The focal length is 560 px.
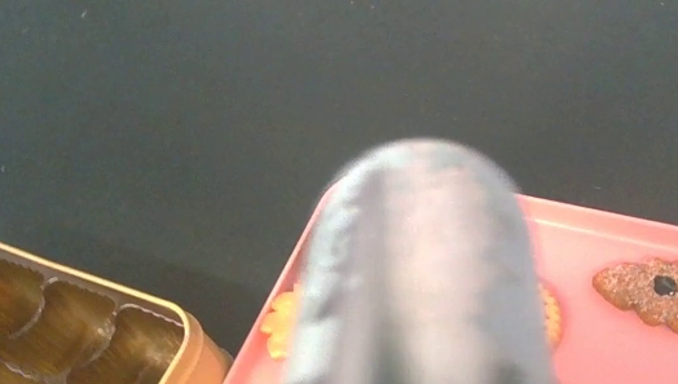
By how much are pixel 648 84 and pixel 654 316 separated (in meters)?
0.170

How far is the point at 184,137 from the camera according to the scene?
1.319 ft

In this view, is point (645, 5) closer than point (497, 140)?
No

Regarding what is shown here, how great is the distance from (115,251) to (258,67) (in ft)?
0.564

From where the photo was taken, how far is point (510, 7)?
0.422 m

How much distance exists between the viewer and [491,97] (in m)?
0.365

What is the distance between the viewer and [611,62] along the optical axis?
1.192ft

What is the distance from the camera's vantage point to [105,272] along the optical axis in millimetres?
342

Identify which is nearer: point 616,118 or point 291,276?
point 291,276

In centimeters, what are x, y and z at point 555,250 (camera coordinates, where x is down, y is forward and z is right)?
(3.0, 28.2, 11.3)

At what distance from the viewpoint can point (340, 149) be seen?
36.3cm

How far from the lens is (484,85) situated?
0.374 meters

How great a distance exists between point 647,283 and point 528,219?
68mm

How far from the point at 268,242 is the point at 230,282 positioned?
0.031 m

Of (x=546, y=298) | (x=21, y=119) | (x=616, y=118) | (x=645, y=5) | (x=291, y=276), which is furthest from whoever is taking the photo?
(x=21, y=119)

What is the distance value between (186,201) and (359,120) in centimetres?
12.2

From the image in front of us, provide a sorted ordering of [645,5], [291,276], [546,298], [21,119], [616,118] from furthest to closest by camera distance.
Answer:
[21,119]
[645,5]
[616,118]
[291,276]
[546,298]

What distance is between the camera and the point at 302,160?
0.365 metres

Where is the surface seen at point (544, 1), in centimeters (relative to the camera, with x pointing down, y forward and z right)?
(-14.5, 41.9, 15.6)

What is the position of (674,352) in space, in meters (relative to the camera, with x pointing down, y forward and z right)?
(0.073, 0.237, 0.153)

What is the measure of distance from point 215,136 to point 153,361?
170mm

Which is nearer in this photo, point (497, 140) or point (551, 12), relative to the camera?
point (497, 140)

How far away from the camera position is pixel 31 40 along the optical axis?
0.528 m
